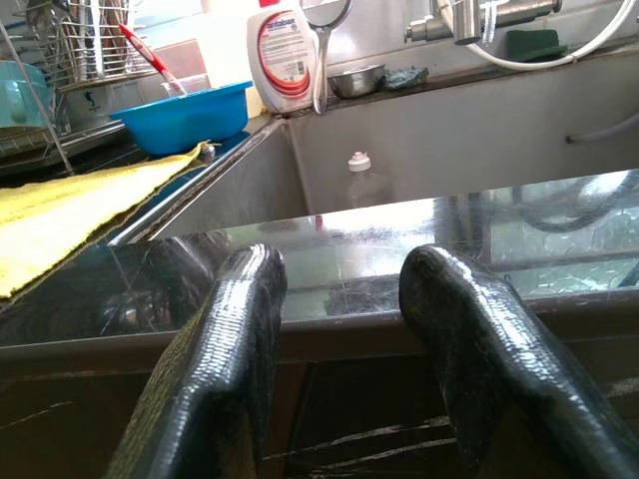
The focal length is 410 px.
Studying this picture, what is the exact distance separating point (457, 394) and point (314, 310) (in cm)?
5.6

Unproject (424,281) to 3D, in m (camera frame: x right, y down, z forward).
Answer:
(0.022, 0.010, 0.088)

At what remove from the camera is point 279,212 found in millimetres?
487

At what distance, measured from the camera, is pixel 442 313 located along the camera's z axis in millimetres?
79

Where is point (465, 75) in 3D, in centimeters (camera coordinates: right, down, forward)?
(19.0, -21.4, 54.0)

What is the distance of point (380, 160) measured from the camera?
584 millimetres

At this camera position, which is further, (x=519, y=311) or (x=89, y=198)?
(x=89, y=198)

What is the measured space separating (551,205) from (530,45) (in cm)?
48.2

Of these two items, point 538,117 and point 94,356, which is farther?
point 538,117

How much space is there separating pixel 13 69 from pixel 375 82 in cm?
44.5

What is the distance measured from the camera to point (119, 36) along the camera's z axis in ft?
1.755

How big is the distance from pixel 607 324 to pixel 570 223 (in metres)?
0.044

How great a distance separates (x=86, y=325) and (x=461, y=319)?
137mm

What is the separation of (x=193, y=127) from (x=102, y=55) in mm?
184

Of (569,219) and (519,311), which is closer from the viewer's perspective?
(519,311)

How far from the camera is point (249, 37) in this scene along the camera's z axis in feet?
1.773

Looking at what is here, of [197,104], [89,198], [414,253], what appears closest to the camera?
[414,253]

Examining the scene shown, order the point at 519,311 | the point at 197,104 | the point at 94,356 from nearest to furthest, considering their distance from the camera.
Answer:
the point at 519,311
the point at 94,356
the point at 197,104

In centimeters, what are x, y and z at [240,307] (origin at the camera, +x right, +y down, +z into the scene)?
(-1.4, 1.2, 6.8)

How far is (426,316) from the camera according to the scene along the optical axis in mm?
90

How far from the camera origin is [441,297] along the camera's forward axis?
0.259 feet

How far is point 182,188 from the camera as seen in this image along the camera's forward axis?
0.313 m

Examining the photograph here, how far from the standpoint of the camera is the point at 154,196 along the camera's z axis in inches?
12.06
